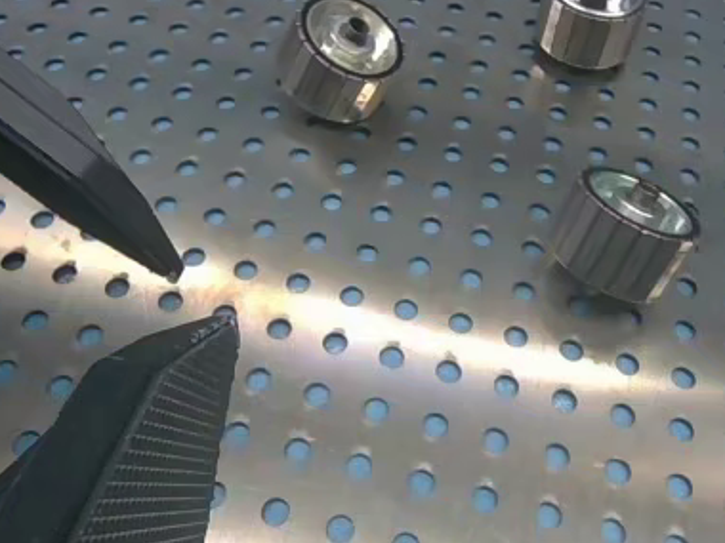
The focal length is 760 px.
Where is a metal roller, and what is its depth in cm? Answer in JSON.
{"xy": [622, 233], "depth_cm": 20.0}
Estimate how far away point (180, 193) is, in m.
0.23
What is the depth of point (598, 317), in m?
0.22
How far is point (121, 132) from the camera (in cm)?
24.4
